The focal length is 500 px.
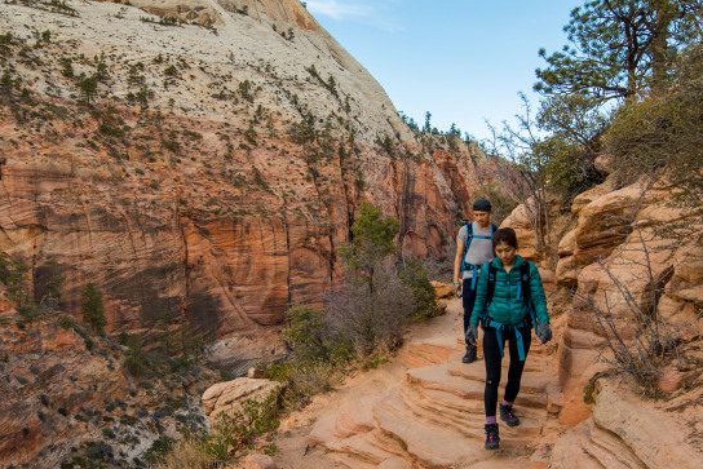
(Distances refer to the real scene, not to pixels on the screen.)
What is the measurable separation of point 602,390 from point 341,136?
34.1 meters

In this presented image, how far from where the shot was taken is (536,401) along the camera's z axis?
14.6 feet

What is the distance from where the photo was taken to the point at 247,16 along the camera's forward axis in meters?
45.2

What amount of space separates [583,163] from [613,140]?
251cm

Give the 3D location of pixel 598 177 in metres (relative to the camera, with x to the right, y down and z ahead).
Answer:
(4.43, -1.00, 8.63)

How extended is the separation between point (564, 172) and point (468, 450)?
19.7 feet

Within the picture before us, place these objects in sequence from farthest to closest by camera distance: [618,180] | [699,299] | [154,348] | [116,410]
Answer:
1. [154,348]
2. [116,410]
3. [618,180]
4. [699,299]

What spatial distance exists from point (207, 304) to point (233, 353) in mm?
2971

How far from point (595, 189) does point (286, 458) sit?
19.1 feet

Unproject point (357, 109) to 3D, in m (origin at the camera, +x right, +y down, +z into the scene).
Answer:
(0.70, -10.02, 41.39)

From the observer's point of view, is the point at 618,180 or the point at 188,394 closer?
the point at 618,180

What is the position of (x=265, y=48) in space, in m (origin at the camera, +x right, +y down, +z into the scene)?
(-6.47, -14.40, 41.01)

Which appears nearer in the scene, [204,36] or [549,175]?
[549,175]

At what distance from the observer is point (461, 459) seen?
412cm

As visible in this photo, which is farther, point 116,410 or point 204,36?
point 204,36

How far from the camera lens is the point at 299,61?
4204 centimetres

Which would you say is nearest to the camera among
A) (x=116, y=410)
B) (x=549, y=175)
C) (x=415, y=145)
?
(x=549, y=175)

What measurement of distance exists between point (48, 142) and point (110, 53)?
10676mm

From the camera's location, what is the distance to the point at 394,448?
4.90 m

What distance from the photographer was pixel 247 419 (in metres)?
6.80

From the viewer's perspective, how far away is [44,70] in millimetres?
28673

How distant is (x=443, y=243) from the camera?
41.4 m

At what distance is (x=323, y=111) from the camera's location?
37.9m
